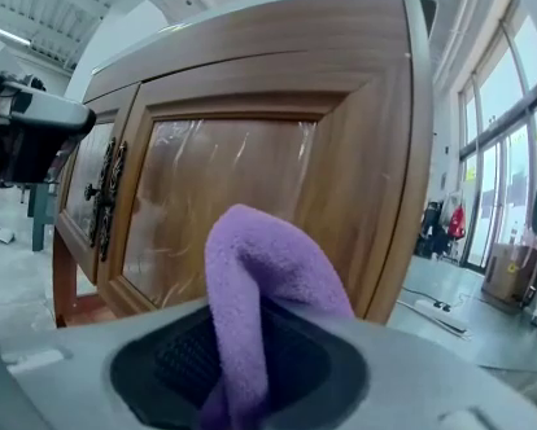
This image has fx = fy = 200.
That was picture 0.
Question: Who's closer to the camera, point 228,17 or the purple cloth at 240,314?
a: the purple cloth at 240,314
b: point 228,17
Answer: a

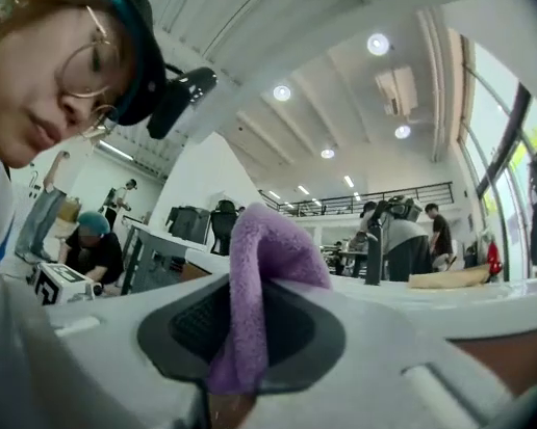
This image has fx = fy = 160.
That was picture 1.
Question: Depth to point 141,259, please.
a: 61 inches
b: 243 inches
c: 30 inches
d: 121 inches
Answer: c

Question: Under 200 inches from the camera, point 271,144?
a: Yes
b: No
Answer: b

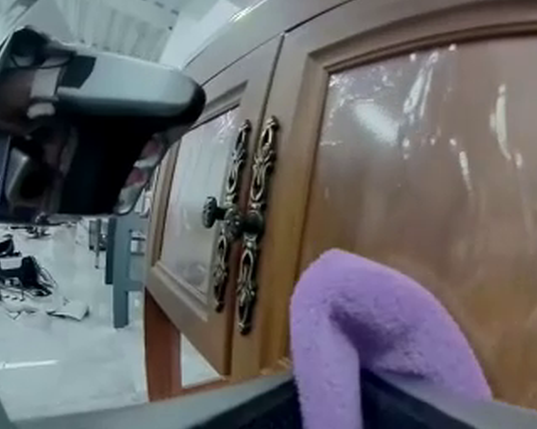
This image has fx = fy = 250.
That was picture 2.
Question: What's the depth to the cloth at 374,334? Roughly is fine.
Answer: 3 inches.

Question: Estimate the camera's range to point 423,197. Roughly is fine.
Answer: 4 inches.

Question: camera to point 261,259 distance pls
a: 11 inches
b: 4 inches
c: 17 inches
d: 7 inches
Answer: d

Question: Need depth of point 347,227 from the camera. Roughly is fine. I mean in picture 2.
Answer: 5 inches.

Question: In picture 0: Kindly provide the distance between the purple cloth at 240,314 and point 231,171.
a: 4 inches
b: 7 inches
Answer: a

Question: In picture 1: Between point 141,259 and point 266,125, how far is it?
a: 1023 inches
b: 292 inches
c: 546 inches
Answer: b

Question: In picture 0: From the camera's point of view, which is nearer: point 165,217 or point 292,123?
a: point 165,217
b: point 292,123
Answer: b

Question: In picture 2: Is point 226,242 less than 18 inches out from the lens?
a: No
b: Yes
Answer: b

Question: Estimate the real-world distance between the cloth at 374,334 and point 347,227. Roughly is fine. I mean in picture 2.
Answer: 2 inches.

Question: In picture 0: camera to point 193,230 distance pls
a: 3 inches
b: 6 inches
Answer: b

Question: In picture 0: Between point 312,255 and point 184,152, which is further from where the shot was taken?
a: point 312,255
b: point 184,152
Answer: b

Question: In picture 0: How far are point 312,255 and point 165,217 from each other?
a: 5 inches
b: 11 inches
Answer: a

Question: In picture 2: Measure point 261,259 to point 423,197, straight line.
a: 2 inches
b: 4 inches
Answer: b

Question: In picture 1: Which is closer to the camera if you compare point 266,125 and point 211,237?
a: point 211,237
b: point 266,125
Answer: a

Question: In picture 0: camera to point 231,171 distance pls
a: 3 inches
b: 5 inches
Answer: b

